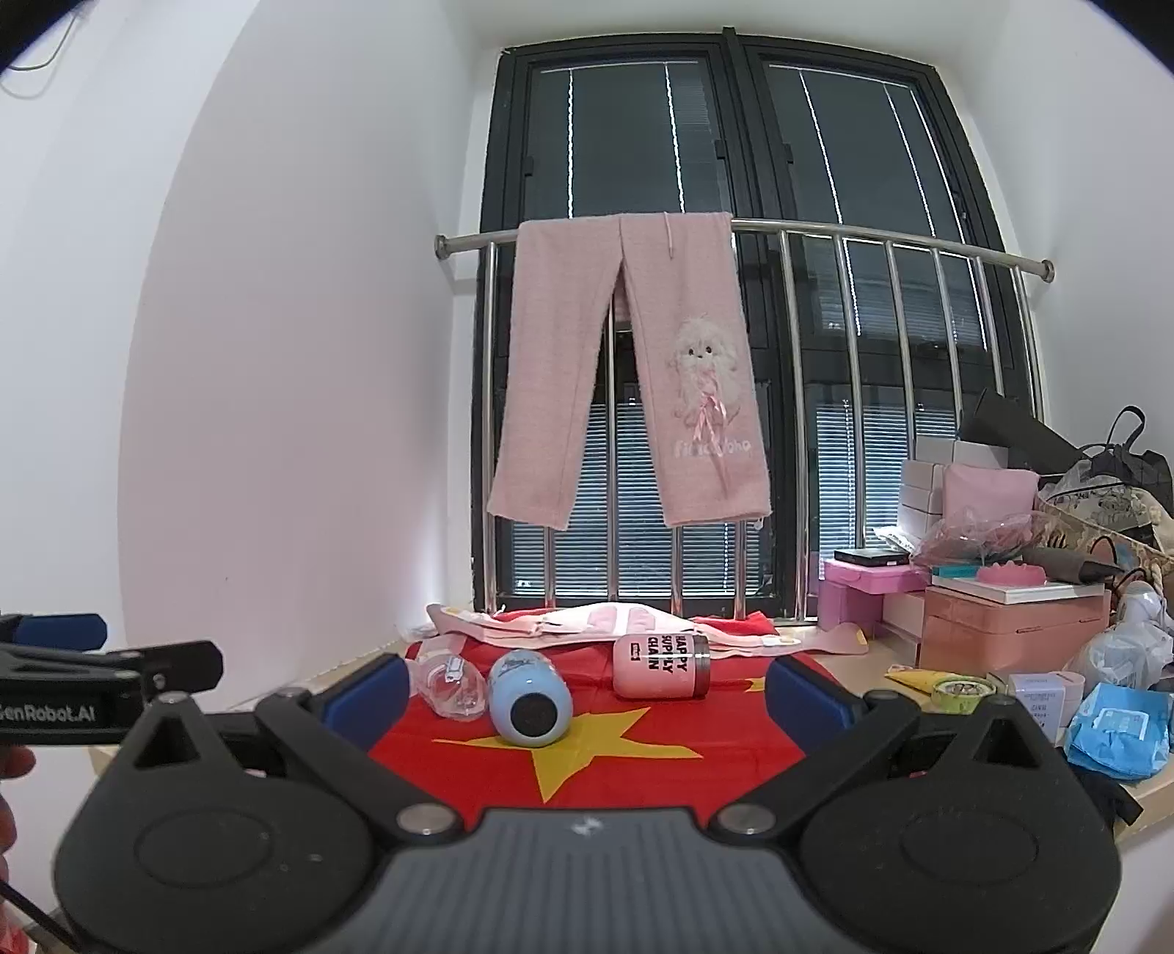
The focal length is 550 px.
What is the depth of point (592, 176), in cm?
124.0
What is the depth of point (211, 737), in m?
0.063
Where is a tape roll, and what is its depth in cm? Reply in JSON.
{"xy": [962, 690], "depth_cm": 48.7}
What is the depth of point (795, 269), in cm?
112.5
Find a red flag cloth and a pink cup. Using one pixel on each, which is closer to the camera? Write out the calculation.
Red flag cloth: pixel (646, 742), depth: about 52.8 cm
Pink cup: pixel (662, 665), depth: about 63.9 cm
Depths: 52.8 < 63.9
Answer: red flag cloth
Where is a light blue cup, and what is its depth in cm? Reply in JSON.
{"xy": [530, 699], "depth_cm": 50.7}
